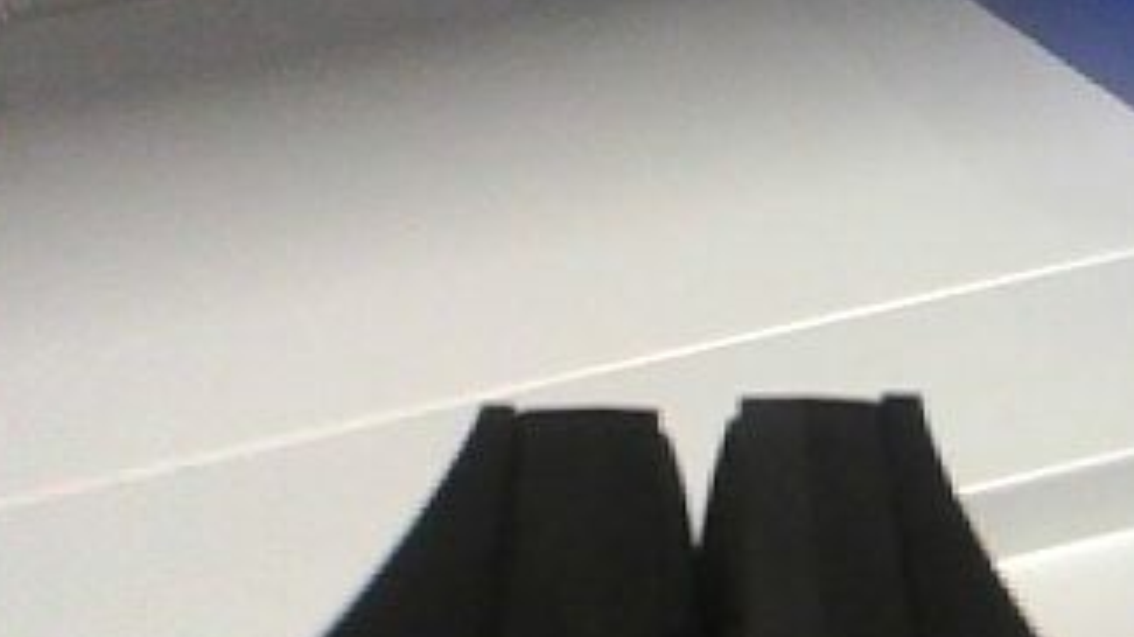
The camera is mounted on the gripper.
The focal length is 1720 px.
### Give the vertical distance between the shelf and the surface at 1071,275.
Its height is 0 cm.

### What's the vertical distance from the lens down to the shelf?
The camera is at 12 cm.

